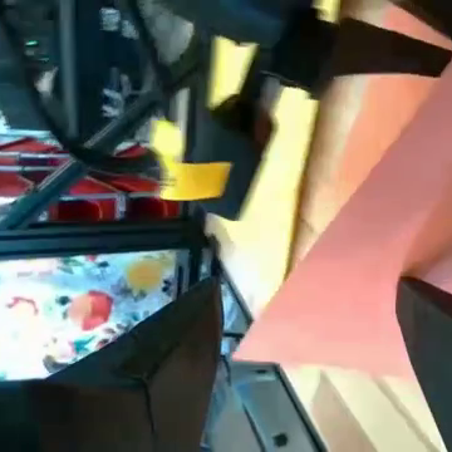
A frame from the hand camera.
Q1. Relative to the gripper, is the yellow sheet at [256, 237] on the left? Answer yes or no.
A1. yes

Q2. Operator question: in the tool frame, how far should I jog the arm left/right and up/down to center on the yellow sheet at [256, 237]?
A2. left by 1.3 in, then down by 3.3 in

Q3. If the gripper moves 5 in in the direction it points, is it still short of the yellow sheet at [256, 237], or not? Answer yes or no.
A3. yes

